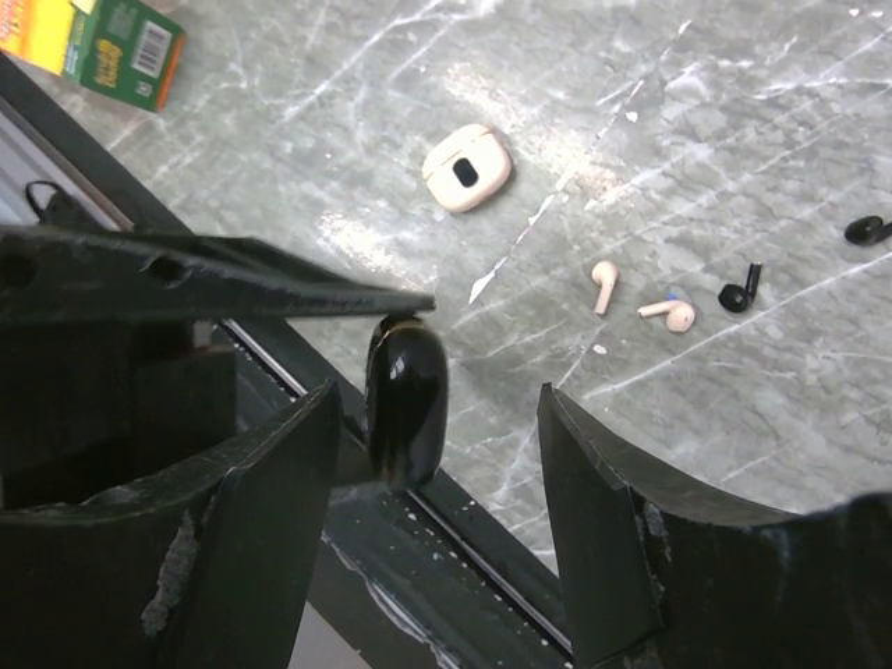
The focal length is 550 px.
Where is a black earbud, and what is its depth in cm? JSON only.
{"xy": [735, 298], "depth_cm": 31.0}
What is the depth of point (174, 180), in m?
0.44
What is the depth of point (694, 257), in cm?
32.3
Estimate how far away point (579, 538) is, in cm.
9.7
